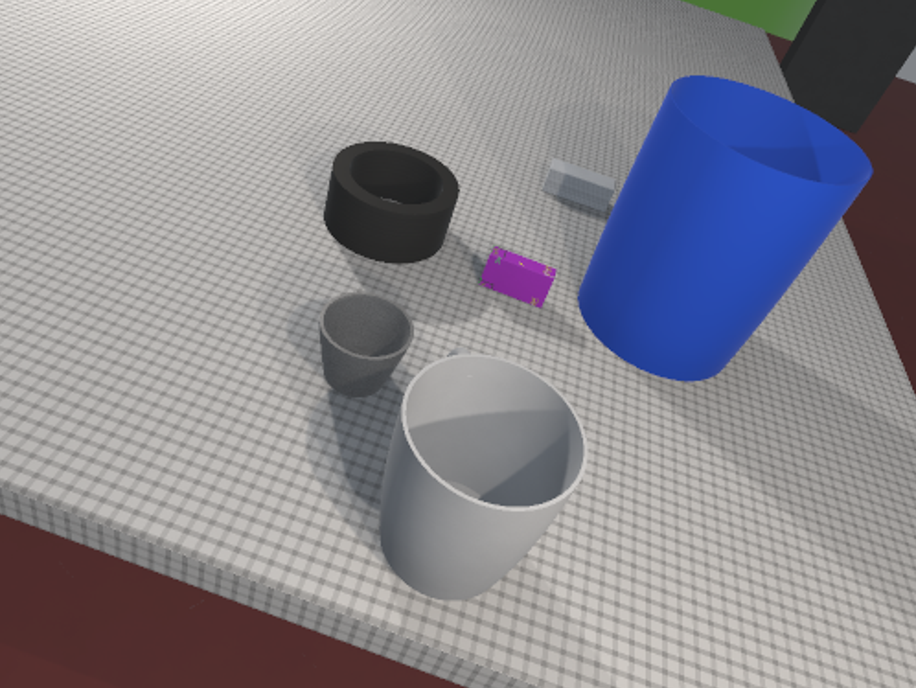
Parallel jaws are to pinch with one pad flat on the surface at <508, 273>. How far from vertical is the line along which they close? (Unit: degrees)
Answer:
89
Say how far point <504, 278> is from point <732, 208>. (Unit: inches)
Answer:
7.0
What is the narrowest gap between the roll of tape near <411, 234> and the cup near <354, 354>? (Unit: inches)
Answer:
3.6
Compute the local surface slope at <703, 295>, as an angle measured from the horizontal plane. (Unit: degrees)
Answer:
89
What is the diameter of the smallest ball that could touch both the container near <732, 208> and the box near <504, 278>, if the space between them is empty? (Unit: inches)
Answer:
1.1
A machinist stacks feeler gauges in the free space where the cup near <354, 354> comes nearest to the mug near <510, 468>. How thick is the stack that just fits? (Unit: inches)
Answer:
1.1
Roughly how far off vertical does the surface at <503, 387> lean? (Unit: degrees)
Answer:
1
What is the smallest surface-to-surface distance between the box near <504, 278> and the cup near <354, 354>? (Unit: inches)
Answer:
4.6
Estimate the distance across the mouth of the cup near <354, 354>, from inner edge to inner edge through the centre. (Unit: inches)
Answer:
2.1
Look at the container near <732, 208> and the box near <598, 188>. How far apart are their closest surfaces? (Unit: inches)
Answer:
3.4
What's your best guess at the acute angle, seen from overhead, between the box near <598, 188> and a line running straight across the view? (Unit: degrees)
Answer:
12
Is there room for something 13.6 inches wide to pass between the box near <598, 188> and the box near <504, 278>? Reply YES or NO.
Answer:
NO
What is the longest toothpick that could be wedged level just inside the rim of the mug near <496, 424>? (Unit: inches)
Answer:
3.4
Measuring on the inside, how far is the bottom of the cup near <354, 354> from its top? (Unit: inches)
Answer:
1.5
